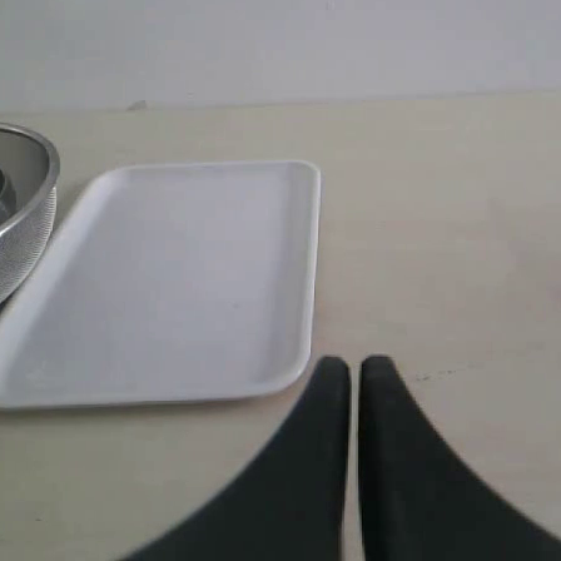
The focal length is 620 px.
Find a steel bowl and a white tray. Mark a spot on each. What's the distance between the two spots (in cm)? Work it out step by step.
Steel bowl: at (10, 160), depth ≈ 45.0 cm
White tray: at (169, 292), depth ≈ 42.4 cm
Difference in the image plane ≈ 15.3 cm
Depth difference = 45.0 − 42.4 = 2.6 cm
Straight-line distance = √(difference in the image plane² + depth difference²) = √(15.3² + 2.6²) = 15.5 cm
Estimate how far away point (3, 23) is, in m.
0.621
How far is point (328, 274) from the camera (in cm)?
43.3
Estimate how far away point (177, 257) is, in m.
0.457
